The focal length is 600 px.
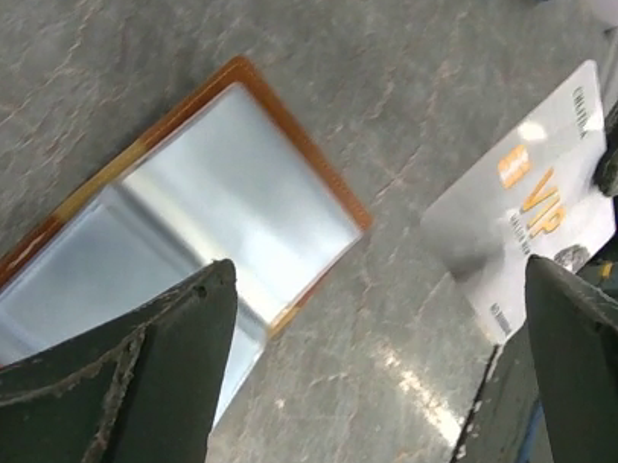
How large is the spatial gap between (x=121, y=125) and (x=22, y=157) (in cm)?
4.1

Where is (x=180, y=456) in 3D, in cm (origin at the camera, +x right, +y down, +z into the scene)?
(-2.3, 4.0, 11.4)

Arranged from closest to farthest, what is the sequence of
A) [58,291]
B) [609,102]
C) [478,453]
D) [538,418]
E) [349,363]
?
[58,291], [349,363], [478,453], [538,418], [609,102]

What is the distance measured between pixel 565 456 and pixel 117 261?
0.568 feet

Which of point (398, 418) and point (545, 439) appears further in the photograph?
point (545, 439)

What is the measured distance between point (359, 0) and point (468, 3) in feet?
0.422

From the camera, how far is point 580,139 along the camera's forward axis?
14.0 cm

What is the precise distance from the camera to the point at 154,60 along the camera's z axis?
0.270 m

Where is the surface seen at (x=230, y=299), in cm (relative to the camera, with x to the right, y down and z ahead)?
(-1.8, 1.6, 14.7)

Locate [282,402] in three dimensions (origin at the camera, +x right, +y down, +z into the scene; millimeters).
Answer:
(-12, 80, 287)

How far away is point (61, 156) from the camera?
24.0 cm

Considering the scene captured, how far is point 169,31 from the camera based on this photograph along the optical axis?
27.7 centimetres

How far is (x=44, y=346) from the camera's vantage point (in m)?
0.216

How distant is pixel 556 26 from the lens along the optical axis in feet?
1.803

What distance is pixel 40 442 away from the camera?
7.0 cm

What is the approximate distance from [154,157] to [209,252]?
46 mm

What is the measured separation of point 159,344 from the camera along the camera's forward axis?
10.3 centimetres

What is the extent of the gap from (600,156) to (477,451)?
0.274 metres

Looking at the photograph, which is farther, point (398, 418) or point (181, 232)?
point (398, 418)

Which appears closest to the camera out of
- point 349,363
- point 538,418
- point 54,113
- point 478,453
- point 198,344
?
point 198,344

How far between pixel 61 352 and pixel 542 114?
0.104 m

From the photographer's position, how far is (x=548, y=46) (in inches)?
20.85

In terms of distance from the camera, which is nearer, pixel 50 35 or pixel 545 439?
pixel 50 35
